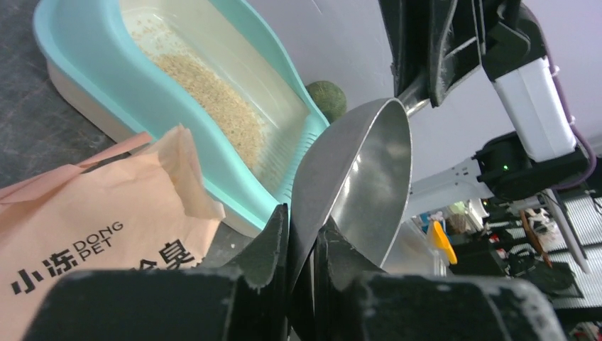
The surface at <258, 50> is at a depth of 0.607 meters.
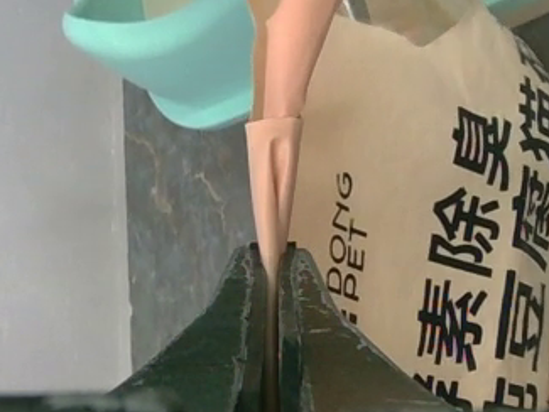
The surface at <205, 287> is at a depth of 0.601 meters.
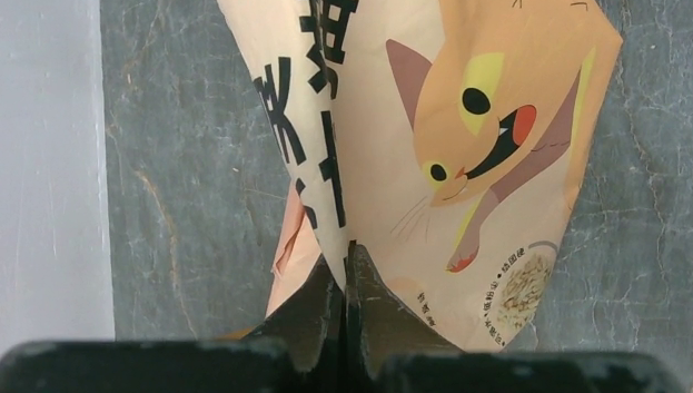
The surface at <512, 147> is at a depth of 0.174 meters.
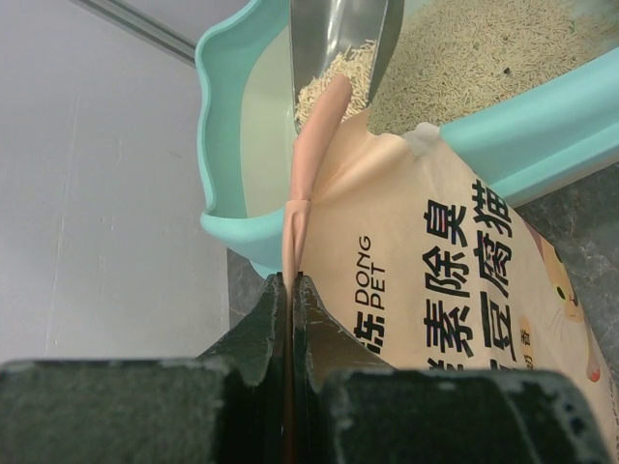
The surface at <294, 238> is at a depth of 0.146 meters.
